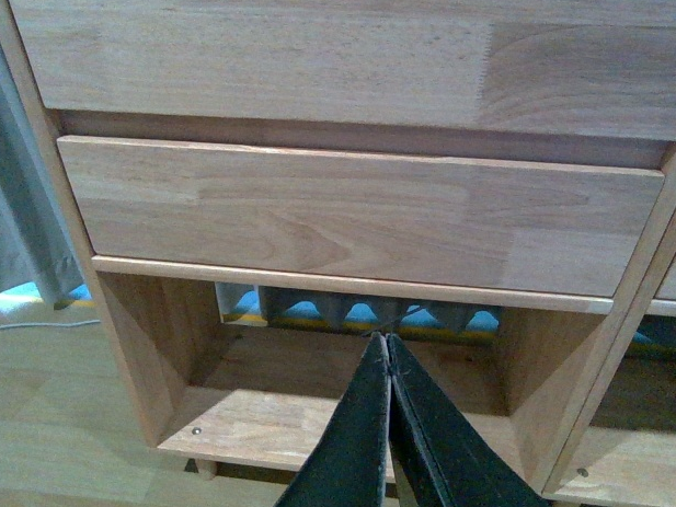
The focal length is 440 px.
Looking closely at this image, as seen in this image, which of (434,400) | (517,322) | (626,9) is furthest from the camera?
(517,322)

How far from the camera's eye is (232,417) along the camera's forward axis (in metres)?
0.730

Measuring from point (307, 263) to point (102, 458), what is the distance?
0.639m

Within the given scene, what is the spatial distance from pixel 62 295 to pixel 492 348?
3.572ft

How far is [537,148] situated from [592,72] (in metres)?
0.067

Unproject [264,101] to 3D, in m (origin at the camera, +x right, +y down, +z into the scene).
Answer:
(-0.061, -0.127, 0.366)

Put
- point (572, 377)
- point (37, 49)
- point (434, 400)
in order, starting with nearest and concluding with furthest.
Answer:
point (434, 400), point (37, 49), point (572, 377)

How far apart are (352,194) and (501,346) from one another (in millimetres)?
558

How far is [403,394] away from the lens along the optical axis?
3.06 inches

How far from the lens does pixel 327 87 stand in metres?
0.353

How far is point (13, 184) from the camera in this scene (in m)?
0.969

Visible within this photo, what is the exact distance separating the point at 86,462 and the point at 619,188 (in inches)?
36.13

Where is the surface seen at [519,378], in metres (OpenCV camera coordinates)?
(0.294, 0.202, 0.699)

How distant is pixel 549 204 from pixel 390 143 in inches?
5.90

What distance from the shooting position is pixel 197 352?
2.691ft

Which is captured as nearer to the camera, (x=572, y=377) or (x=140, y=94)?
(x=140, y=94)

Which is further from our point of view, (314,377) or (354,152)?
(314,377)

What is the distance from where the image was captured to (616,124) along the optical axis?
13.39 inches

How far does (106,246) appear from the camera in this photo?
0.473 m

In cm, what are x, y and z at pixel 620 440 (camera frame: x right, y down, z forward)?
(46.5, 30.8, 70.4)

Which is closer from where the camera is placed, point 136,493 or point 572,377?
point 572,377

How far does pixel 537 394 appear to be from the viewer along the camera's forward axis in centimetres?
62.5

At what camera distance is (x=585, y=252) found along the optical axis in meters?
0.405
